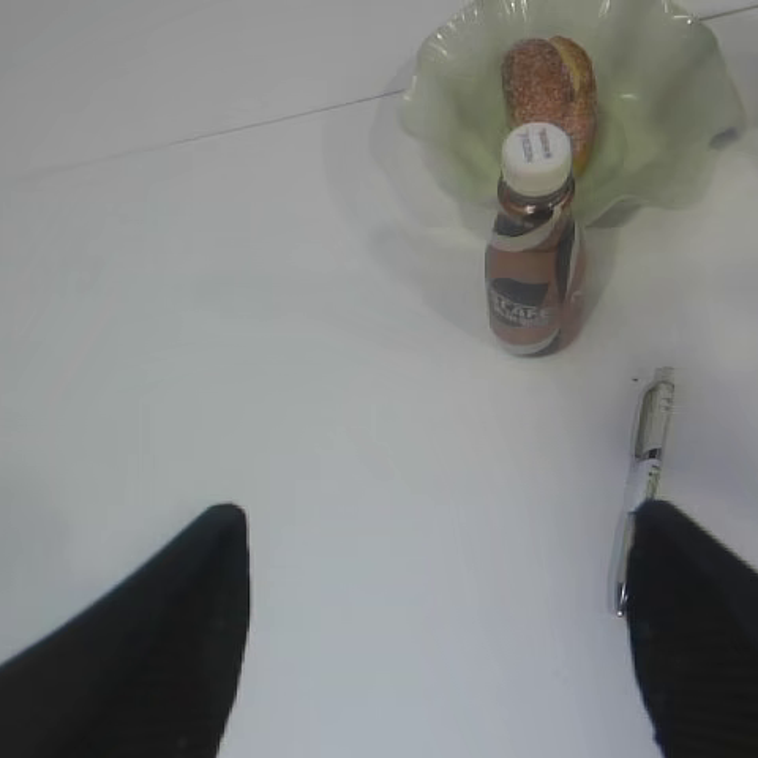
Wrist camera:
In this picture, the pen @ (659, 398) is left of the gripper or right?
A) right B) left
A)

In which direction and by how much should the end effector translate sideways to align with the bottle?
A) 5.4 centimeters left B) 5.4 centimeters right
B)

How much farther forward along the tool axis is the pen @ (659, 398) than the fingertips?
A) 52.9 centimeters B) 31.4 centimeters C) 11.1 centimeters D) 18.6 centimeters
B)

Moving forward 20 centimeters along where it's aimed, does the hand stay short of the bottle?
A) No B) Yes
B)

